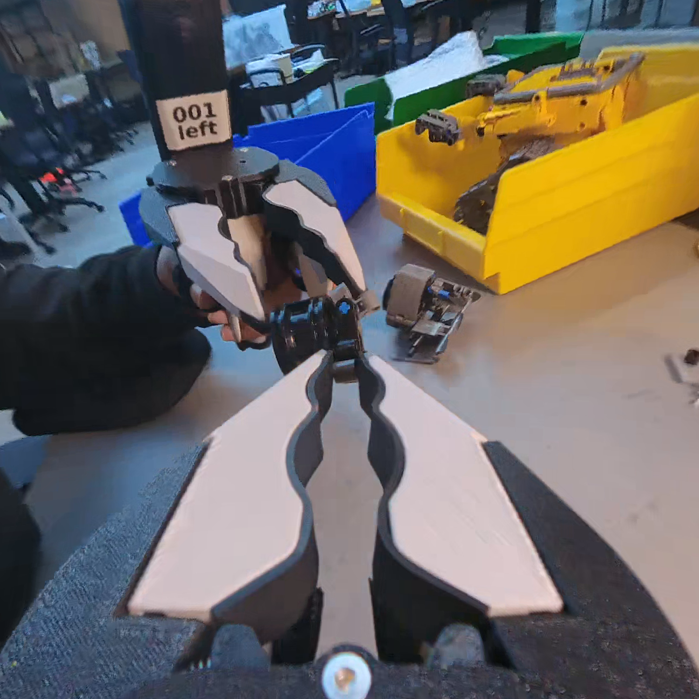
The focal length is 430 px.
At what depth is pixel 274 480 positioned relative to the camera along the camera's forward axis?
8.2 cm

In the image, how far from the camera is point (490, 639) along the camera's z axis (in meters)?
0.057

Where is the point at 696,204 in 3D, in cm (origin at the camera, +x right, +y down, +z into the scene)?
(30.3, -12.1, 39.8)

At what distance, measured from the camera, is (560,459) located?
0.232 m

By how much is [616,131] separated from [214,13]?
10.32 inches

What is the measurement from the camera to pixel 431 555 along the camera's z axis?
6.7 cm

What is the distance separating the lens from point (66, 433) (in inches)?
14.50

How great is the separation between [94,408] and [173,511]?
1.109 ft

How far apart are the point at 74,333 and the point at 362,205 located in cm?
41.0

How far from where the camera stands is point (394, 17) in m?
3.202

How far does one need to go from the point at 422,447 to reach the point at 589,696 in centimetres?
5.0

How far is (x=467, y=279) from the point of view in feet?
1.343

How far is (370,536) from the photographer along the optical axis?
223mm

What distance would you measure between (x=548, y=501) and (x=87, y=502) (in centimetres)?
32.4

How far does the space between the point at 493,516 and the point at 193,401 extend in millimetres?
329

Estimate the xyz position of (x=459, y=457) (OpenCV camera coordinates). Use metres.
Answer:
(0.023, 0.024, 0.089)

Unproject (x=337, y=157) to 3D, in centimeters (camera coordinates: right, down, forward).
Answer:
(-1.6, -21.9, 54.5)

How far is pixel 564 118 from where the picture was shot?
36.9 centimetres
